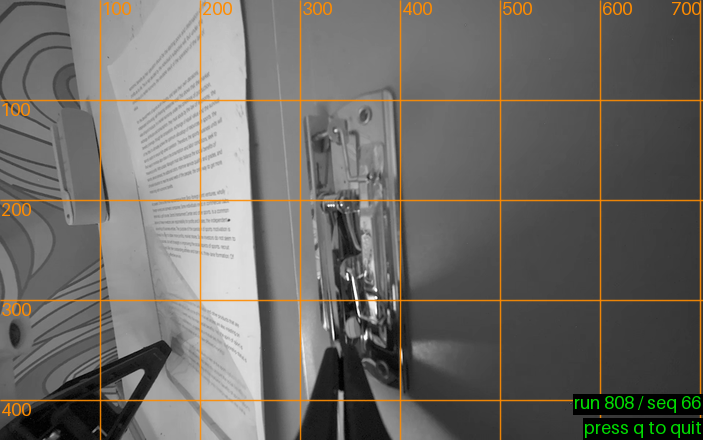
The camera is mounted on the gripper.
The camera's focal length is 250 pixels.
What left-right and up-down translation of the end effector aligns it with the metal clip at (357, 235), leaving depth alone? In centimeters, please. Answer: To line the gripper up with the metal clip at (357, 235), it should move 0.8 cm right and 4.2 cm up.
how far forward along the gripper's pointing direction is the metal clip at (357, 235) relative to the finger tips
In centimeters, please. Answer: Looking down the gripper's axis, the fingertips are behind the metal clip at (357, 235) by 1.7 cm.
